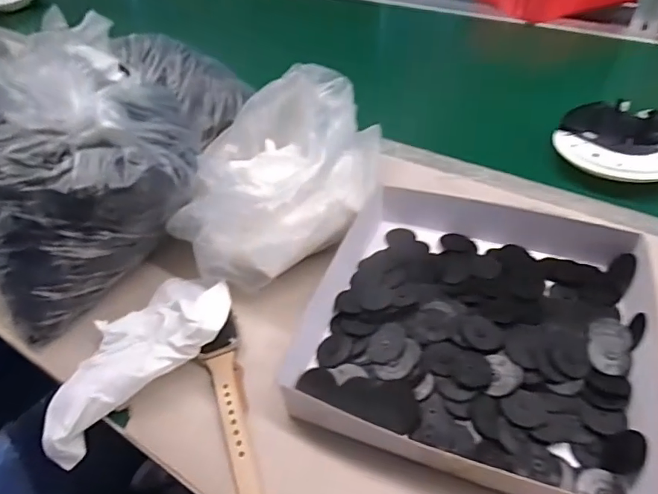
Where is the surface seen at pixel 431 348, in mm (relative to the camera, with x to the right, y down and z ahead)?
(69, 69, 315)

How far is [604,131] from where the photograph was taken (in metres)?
0.455

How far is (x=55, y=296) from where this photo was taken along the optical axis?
13.82 inches

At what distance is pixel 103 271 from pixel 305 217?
16.6cm

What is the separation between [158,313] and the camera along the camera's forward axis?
13.22 inches

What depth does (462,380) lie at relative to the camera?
0.299 m

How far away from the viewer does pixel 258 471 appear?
0.918ft

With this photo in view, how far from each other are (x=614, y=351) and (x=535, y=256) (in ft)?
0.338

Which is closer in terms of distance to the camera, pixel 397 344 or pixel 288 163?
pixel 397 344

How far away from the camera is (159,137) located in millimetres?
372

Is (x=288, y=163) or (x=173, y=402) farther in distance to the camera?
(x=288, y=163)

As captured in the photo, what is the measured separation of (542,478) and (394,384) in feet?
0.320

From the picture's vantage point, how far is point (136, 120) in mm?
373

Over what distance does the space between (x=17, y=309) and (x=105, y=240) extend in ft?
0.279

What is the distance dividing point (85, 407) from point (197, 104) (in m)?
0.356

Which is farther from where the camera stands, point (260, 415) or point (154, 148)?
point (154, 148)

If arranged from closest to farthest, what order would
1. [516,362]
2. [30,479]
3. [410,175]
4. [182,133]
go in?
[516,362] → [182,133] → [410,175] → [30,479]

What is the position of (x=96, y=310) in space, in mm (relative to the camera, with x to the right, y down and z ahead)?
(-190, 53, 386)

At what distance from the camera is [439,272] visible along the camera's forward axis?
0.372 metres

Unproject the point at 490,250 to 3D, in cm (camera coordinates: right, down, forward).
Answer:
(13.5, 0.3, 39.3)

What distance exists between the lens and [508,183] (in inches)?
18.40

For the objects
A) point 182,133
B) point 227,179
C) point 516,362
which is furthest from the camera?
point 182,133

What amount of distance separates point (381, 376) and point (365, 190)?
170 mm
